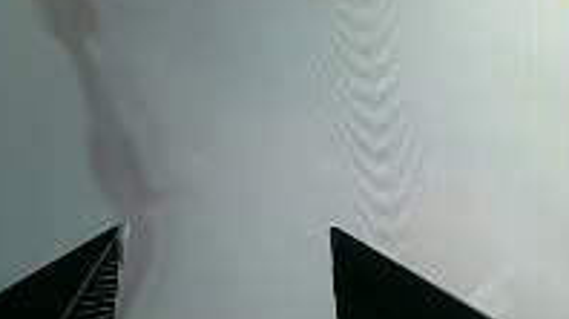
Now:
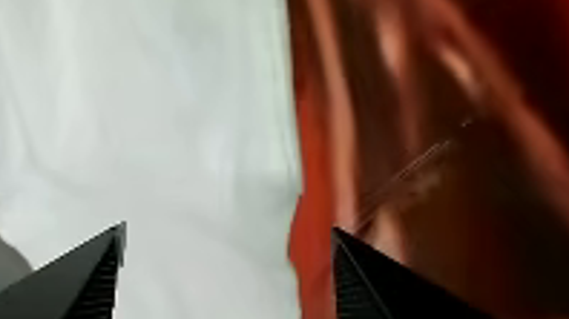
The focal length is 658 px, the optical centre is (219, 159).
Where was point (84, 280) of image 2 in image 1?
on the gripper
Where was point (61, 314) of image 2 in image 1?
on the gripper
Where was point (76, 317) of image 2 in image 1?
on the gripper
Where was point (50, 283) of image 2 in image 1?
on the gripper
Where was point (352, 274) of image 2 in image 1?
on the gripper
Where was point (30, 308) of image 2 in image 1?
on the gripper
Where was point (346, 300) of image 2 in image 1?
on the gripper
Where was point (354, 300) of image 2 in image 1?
on the gripper
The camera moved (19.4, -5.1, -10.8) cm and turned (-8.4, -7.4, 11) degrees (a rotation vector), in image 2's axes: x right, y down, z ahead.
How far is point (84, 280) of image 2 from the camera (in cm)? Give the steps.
Match in image 1: it moves with the camera, so can't triangulate
Depth by eye ≈ 16.7 cm
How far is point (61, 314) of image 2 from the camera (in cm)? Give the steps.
Match in image 1: it moves with the camera, so can't triangulate
Depth by eye ≈ 15.2 cm
